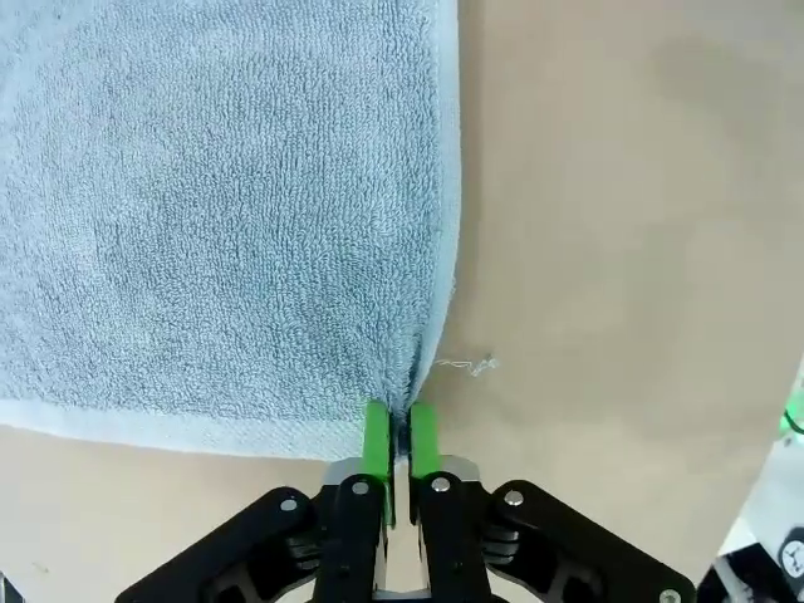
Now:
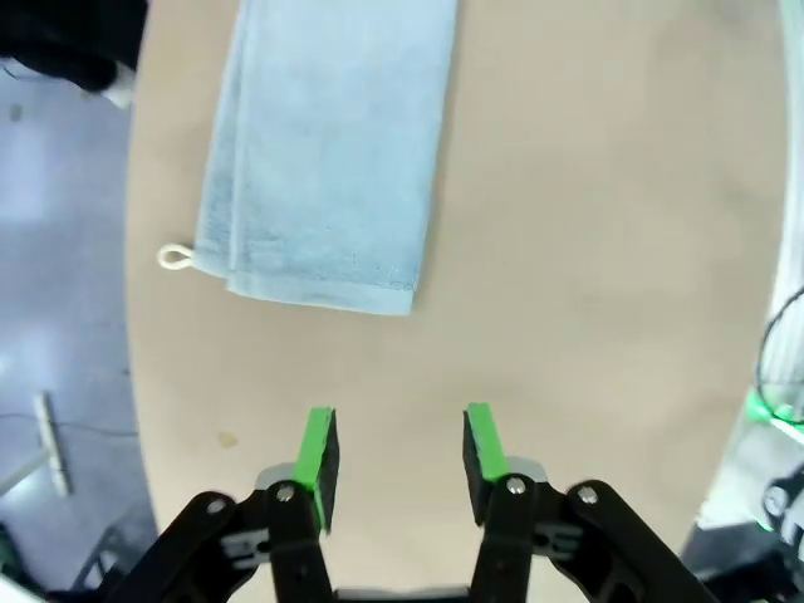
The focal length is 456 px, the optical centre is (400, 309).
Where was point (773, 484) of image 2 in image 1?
[793, 537]
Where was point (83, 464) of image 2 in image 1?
hidden
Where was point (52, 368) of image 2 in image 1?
hidden
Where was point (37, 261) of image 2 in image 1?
out of view
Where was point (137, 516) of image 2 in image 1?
hidden
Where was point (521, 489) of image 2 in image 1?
on the gripper
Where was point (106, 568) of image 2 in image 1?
hidden
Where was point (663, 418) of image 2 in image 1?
hidden
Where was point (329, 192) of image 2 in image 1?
out of view
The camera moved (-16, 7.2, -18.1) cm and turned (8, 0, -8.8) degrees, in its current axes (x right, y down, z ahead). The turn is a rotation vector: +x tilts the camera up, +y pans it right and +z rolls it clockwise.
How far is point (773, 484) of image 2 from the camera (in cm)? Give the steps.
In image 1: (793, 537)
Lens distortion: too large to triangulate
Depth ~ 41.2 cm
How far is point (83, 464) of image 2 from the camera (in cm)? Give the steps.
In image 1: hidden, so can't triangulate
Depth ~ 150.7 cm
